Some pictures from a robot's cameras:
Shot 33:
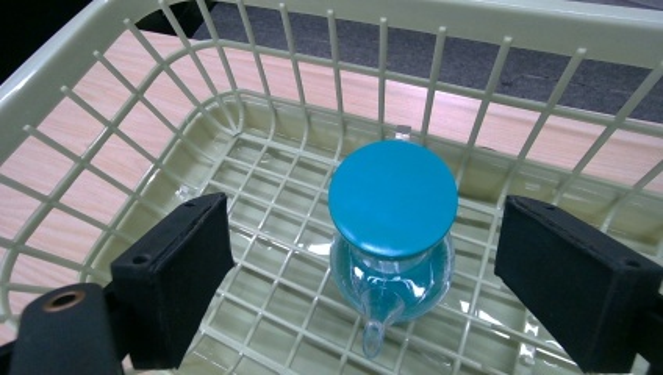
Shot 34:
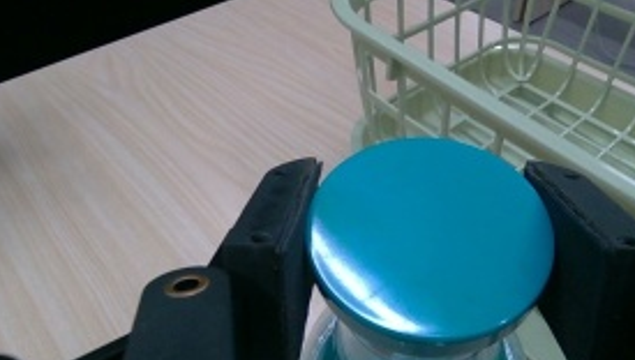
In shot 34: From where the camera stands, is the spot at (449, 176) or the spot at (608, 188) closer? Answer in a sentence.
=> The closer one is the spot at (449, 176).
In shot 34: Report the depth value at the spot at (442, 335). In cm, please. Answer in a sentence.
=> I'd say 6.5 cm.
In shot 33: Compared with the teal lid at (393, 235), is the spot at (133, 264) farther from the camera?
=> Nope
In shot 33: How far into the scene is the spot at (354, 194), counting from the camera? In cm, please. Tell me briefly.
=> 11.6 cm or so.
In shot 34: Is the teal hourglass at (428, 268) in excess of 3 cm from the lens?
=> Yep
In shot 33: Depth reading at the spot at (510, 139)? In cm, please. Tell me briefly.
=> Approximately 28.3 cm.
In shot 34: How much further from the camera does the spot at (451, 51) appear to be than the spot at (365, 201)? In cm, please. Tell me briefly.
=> By about 41.3 cm.
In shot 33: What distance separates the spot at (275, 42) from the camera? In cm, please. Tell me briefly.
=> 133.3 cm, roughly.
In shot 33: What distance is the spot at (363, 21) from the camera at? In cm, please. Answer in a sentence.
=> The spot at (363, 21) sits about 17.7 cm away.
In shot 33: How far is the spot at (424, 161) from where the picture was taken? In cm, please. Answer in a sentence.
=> The camera is 11.8 cm from the spot at (424, 161).
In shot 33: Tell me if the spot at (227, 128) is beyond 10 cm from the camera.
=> Yep
